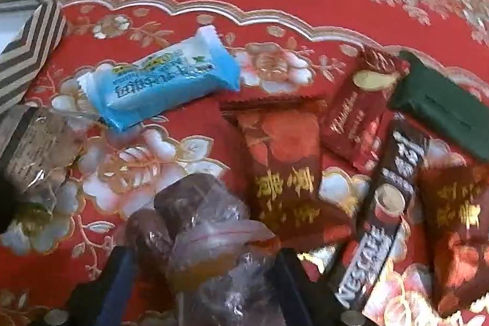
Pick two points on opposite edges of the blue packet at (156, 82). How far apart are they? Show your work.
Physical size ≈ 7.8 cm
Opposite edges: (94, 106), (230, 54)
Size in the image = √((230 − 94)² + (106 − 54)²) = 146 px
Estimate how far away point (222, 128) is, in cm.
17.1
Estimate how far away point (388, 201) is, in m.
0.137
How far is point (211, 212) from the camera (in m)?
0.117
